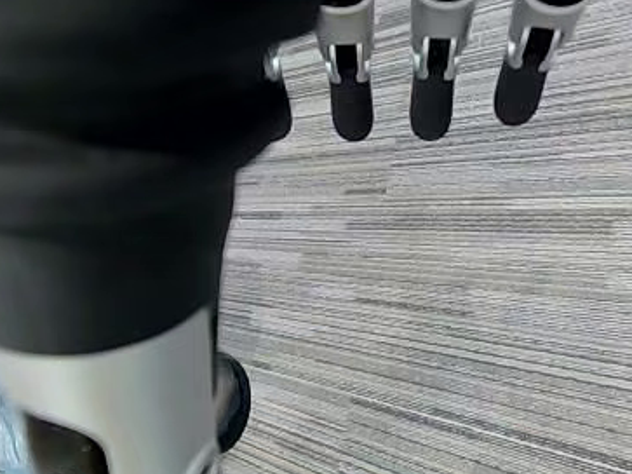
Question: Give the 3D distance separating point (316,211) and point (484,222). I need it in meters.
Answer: 0.281 m

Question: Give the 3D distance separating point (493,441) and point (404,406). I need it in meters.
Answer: 0.120 m

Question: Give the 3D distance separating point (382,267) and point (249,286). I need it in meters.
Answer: 0.262 m

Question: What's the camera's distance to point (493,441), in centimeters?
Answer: 62.9 cm

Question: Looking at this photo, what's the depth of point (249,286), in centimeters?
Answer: 92.5 cm

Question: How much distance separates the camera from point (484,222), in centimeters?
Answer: 68.0 cm

